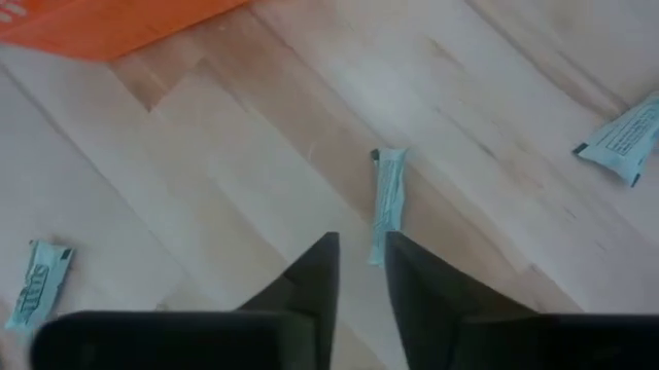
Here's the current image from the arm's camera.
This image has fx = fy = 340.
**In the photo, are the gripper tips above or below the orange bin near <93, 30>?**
below

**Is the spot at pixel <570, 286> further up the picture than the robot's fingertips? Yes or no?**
no

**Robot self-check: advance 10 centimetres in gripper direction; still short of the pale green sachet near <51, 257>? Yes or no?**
no

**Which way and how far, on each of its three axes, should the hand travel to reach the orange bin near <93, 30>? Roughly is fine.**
left by 12 centimetres, up by 7 centimetres, forward by 7 centimetres

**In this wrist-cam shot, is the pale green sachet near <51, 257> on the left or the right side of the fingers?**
left

